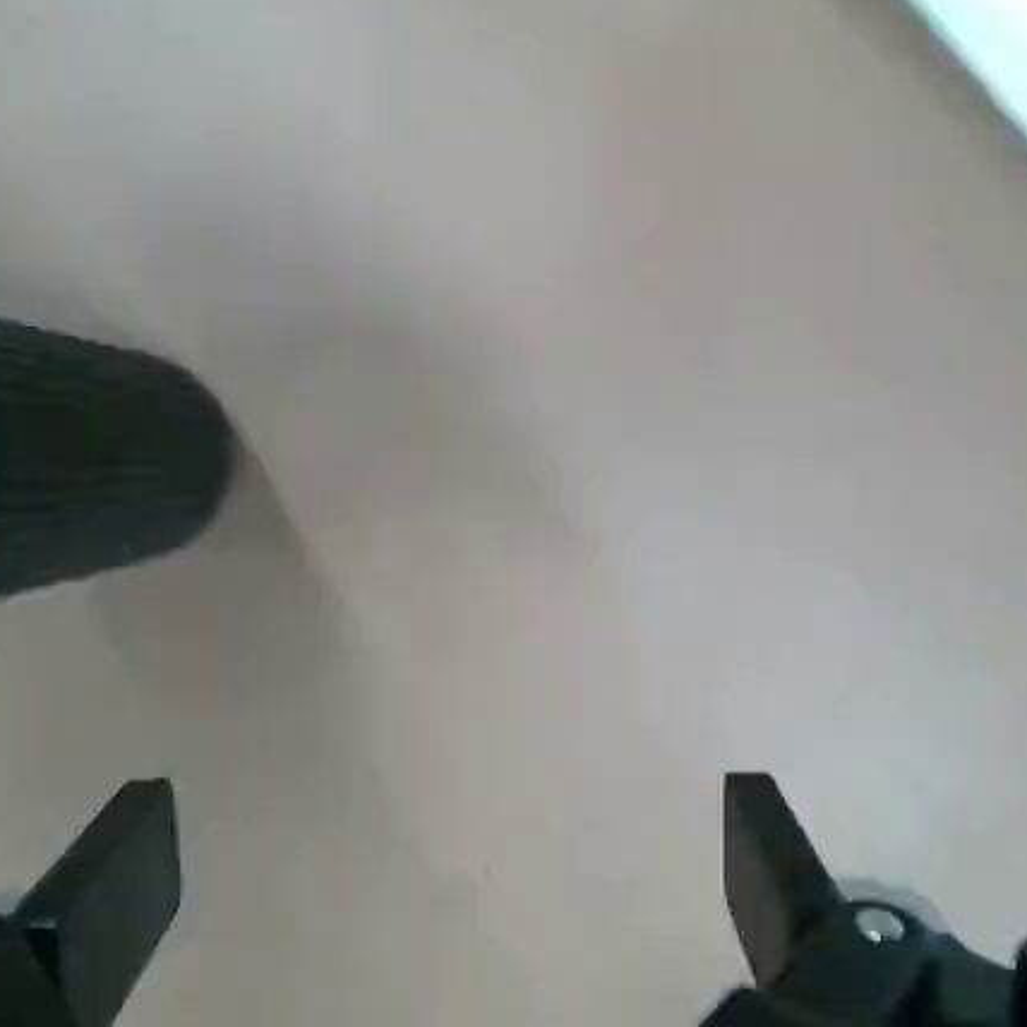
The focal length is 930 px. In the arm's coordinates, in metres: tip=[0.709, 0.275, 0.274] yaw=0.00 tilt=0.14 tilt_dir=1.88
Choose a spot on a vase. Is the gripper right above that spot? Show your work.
Vase: pixel (3, 464)
Where the gripper would land: (518, 587)
Error right in the image ≈ -0.140 m
Error up in the image ≈ 0.055 m
Image right, in the arm's axes = (cos(yaw), sin(yaw)) = (cos(0.00), sin(0.00)) = (1.000, 0.000)
Image up, in the arm's axes = (-sin(yaw), cos(yaw)) = (0.000, 1.000)
Move = error right * image right + error up * image up = -0.140 * (1.000, 0.000) + 0.055 * (0.000, 1.000) = (-0.140, 0.055) m
Goal = tip + move = (0.709, 0.275) + (-0.140, 0.055) = (0.569, 0.330) m
Length of the move = sqrt((-0.140)^2 + 0.055^2) = 0.150 m
Lined up (within 0.02 m)? 0.150 >= 0.02, so no
